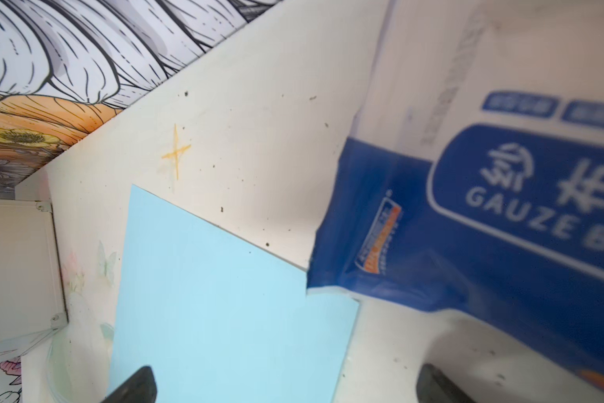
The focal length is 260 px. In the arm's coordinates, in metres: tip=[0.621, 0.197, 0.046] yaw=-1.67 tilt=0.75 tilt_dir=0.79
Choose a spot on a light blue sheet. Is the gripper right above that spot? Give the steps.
Light blue sheet: pixel (241, 345)
Where the gripper would land: (336, 337)
Gap right in the image ≈ -0.064 m
Gap up in the image ≈ -0.019 m
Image right, in the arm's axes = (cos(yaw), sin(yaw)) = (cos(-1.67), sin(-1.67)) = (-0.099, -0.995)
Image up, in the arm's axes = (-sin(yaw), cos(yaw)) = (0.995, -0.099)
Move = gap right * image right + gap up * image up = -0.064 * (-0.099, -0.995) + (-0.019) * (0.995, -0.099) = (-0.013, 0.066) m
New position = tip + move = (0.621, 0.197) + (-0.013, 0.066) = (0.608, 0.263) m
Distance to move = sqrt((-0.013)^2 + 0.066^2) = 0.067 m
Lined up (within 0.02 m)? 0.067 >= 0.02, so no
